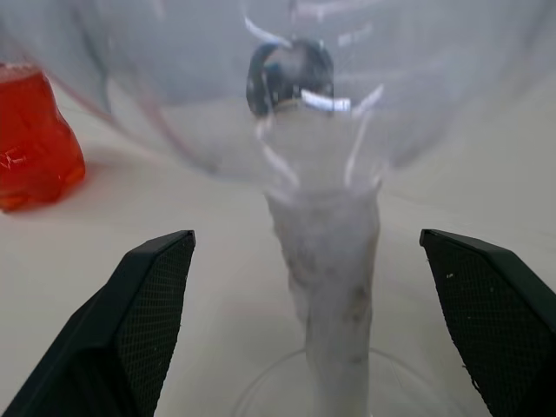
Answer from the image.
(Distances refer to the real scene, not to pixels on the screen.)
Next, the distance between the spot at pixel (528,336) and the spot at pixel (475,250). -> 21 mm
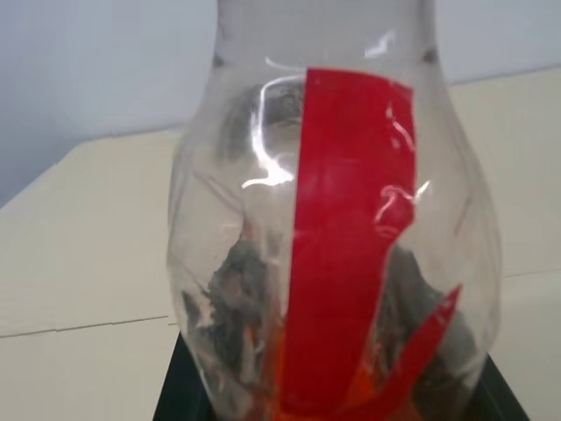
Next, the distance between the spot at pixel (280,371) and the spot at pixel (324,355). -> 9 mm
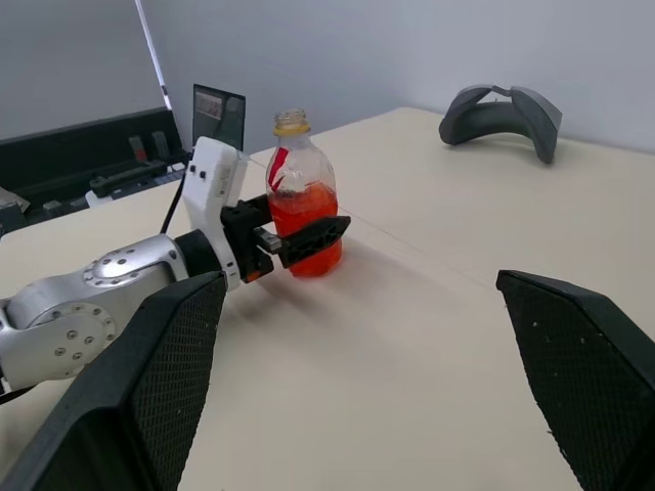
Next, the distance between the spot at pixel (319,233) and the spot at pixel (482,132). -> 455 mm
